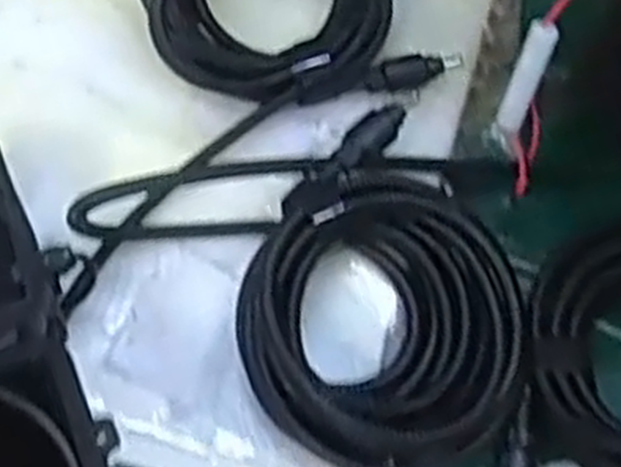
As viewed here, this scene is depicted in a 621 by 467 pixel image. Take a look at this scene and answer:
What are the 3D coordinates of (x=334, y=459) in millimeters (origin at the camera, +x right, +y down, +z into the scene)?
(10, 90, 435)

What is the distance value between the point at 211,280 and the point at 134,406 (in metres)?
0.063

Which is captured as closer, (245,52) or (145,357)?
(145,357)

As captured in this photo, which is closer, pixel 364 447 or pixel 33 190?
pixel 364 447

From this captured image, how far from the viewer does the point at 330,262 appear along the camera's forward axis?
487 millimetres

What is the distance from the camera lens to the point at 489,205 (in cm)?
51.8

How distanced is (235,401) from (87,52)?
0.193 meters

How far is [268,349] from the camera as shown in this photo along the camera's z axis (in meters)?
0.436

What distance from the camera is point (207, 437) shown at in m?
0.450

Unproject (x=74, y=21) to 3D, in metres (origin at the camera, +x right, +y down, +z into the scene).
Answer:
(-0.119, -0.107, 0.538)

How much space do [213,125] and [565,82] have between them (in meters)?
0.166

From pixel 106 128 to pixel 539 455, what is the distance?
249 mm

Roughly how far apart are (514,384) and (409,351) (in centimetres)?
4.7

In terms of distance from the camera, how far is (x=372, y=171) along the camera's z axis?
1.563ft

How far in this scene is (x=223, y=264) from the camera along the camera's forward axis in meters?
0.479

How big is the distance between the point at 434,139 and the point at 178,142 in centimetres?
12.2

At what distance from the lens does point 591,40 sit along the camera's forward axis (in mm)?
473

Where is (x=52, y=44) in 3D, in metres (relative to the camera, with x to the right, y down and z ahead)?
(-0.129, -0.094, 0.533)

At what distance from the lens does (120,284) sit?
0.478 metres

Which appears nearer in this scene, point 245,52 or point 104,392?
point 104,392

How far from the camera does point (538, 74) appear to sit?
1.560 feet
